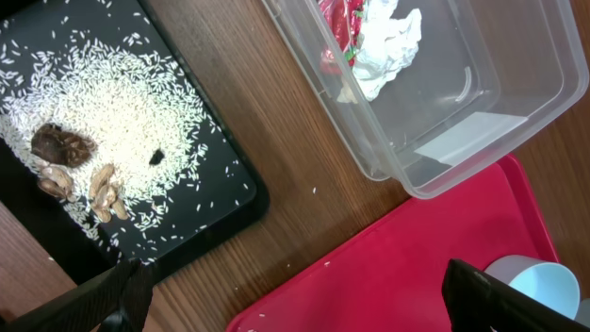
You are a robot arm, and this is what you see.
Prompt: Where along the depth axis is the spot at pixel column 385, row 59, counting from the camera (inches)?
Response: The camera sees the spot at pixel column 385, row 59 at a depth of 11.5 in.

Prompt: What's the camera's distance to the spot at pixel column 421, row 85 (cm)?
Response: The distance between the lens and the spot at pixel column 421, row 85 is 33.2 cm.

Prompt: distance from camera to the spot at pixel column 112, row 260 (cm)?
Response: The camera is separated from the spot at pixel column 112, row 260 by 30.5 cm.

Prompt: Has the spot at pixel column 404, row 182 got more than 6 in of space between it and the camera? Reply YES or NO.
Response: YES

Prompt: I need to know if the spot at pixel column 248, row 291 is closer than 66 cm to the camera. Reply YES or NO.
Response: YES

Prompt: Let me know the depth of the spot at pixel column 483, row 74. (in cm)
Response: The estimated depth of the spot at pixel column 483, row 74 from the camera is 33.8 cm.

